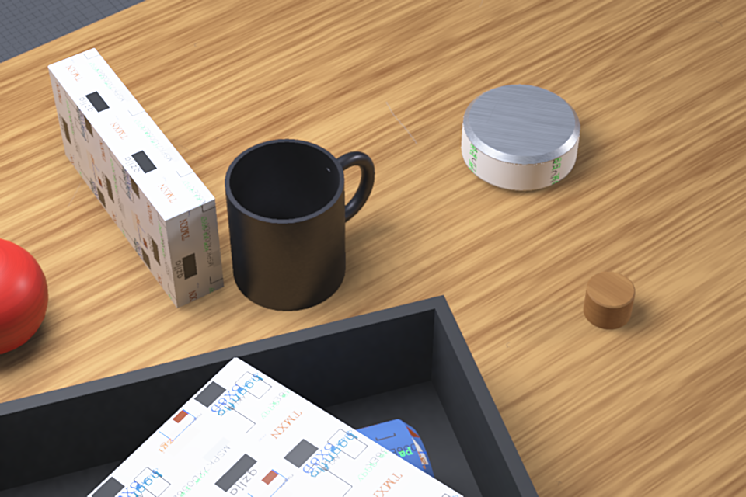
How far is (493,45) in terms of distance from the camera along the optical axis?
121.0cm

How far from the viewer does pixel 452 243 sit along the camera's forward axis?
106.4cm

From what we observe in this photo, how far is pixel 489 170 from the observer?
1.089 m

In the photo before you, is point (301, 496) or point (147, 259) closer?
point (301, 496)

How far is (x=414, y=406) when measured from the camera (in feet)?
3.161

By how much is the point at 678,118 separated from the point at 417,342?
332mm

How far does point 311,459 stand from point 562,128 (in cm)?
39.5

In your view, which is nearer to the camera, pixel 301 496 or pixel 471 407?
pixel 301 496

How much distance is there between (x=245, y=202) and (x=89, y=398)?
0.668 feet

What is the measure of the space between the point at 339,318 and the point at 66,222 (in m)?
0.214

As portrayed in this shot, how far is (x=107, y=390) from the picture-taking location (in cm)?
88.3

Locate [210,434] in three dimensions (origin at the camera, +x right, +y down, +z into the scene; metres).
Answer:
(-0.089, 0.102, 0.830)

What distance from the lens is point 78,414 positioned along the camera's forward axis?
0.890m

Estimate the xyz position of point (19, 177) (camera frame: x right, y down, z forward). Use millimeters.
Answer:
(-259, -52, 1106)

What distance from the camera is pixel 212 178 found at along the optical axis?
1.107m

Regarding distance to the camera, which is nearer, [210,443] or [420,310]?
[210,443]

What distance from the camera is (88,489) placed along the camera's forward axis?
920mm
